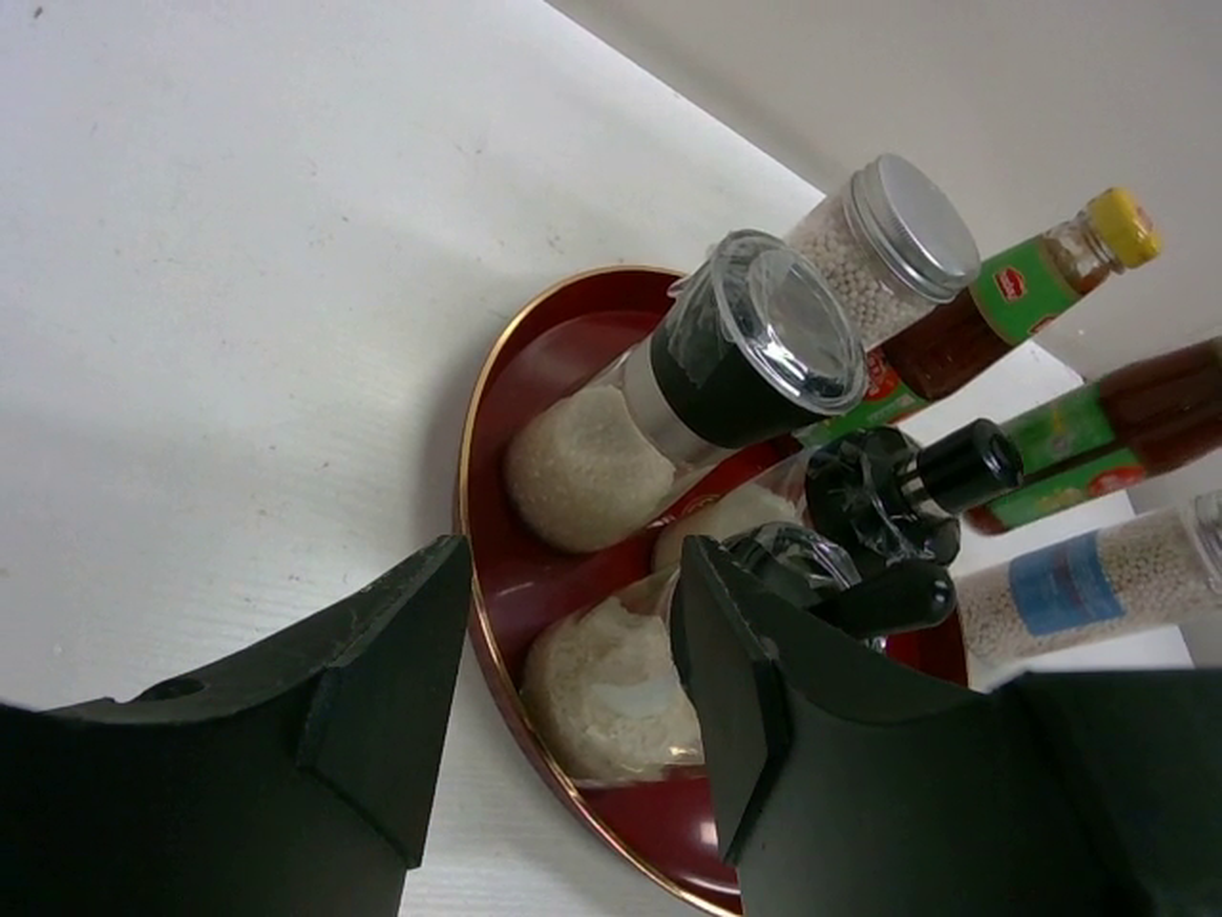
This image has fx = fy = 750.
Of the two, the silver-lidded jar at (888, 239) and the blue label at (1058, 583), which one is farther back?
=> blue label
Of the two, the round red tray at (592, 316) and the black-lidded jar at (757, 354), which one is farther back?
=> round red tray
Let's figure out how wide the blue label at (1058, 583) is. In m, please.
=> 0.048
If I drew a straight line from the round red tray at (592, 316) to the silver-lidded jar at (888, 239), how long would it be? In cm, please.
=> 15.4
